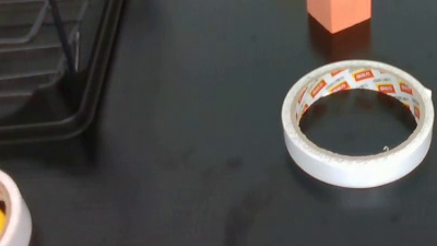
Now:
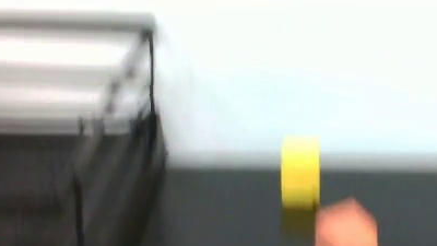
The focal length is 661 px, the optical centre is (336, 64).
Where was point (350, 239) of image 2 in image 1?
out of view
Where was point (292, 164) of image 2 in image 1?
out of view
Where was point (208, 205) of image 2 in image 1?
out of view
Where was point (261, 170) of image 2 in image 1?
out of view
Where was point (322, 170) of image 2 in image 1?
out of view
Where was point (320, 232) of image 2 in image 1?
out of view
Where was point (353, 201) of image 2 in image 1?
out of view
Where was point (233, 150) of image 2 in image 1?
out of view
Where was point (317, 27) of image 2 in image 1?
out of view
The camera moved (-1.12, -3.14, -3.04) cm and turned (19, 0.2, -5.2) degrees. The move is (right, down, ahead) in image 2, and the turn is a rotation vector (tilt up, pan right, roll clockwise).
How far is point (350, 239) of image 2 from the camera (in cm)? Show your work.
Match in image 1: out of view, so can't triangulate
Depth by eye ≈ 50.1 cm
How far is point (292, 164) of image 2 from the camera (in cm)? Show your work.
Match in image 1: out of view, so can't triangulate
Depth by eye ≈ 60.1 cm
